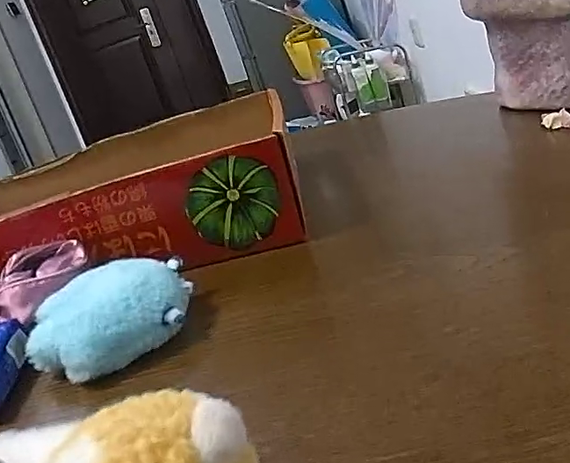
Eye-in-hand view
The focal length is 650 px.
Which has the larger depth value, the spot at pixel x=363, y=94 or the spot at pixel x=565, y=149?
the spot at pixel x=363, y=94

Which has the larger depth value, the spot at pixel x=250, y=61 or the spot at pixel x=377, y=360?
the spot at pixel x=250, y=61

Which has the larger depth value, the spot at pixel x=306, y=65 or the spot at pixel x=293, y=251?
the spot at pixel x=306, y=65

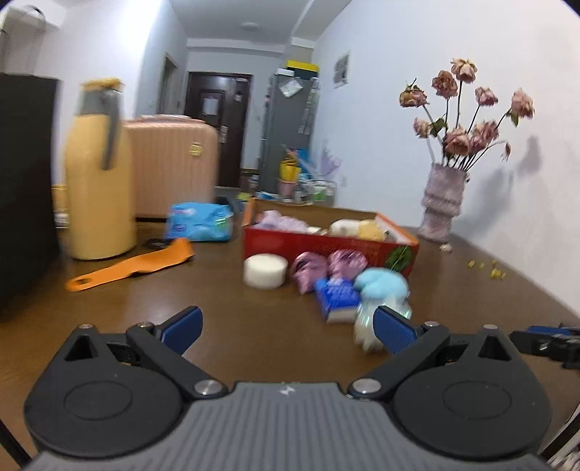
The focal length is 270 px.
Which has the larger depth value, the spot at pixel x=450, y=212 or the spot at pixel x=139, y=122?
the spot at pixel x=450, y=212

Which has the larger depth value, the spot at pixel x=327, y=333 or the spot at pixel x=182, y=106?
the spot at pixel x=182, y=106

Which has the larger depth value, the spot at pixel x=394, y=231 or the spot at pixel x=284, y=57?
the spot at pixel x=284, y=57

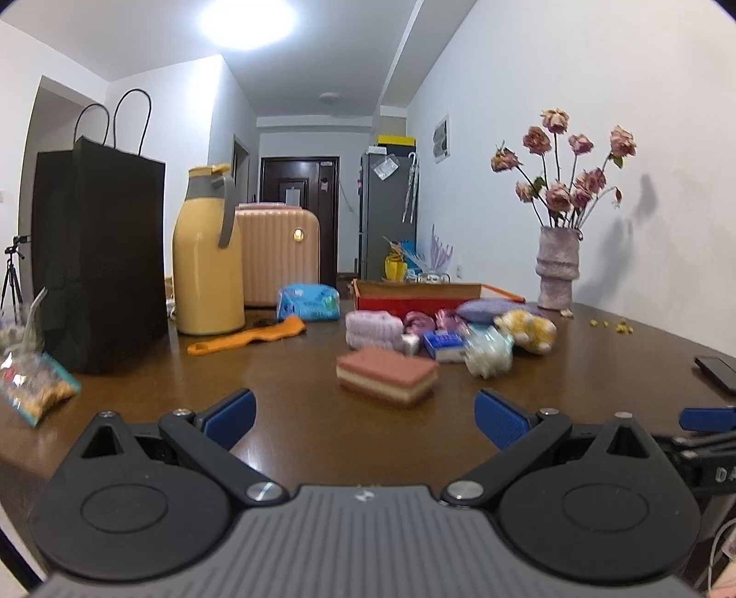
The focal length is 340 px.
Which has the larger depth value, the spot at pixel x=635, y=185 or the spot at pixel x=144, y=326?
the spot at pixel x=635, y=185

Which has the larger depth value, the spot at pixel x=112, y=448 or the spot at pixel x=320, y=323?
the spot at pixel x=320, y=323

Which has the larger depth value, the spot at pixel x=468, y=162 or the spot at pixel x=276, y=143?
the spot at pixel x=276, y=143

